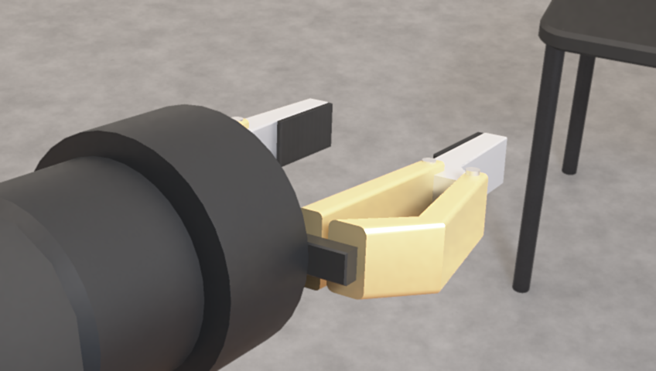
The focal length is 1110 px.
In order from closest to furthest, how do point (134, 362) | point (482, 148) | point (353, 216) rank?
point (134, 362)
point (353, 216)
point (482, 148)

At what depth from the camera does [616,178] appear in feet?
6.748

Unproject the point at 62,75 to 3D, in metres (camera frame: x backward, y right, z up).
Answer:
(-2.358, -0.566, 0.235)

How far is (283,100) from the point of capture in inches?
89.84

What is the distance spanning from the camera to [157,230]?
26.1 cm

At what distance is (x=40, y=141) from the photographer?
213.1 cm

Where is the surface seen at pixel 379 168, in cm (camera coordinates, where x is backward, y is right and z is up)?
(-206.9, 9.6, 3.1)

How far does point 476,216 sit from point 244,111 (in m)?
1.928

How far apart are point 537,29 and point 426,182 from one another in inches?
91.58

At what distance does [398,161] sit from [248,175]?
1.817m

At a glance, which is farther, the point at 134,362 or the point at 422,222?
the point at 422,222

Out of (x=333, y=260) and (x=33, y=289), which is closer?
(x=33, y=289)

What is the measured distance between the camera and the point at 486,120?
7.315 ft

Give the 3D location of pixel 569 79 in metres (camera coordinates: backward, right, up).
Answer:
(-2.382, 0.520, 0.227)

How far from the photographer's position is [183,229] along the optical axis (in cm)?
26.7

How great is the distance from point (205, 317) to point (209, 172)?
0.036 metres

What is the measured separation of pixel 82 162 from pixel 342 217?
0.243 ft

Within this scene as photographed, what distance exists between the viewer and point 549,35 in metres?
1.523

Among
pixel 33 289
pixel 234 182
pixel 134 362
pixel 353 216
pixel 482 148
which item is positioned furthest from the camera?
pixel 482 148

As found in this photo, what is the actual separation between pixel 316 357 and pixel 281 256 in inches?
53.79

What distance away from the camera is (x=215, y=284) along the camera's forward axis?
27.1 centimetres

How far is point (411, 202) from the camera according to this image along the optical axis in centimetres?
33.5
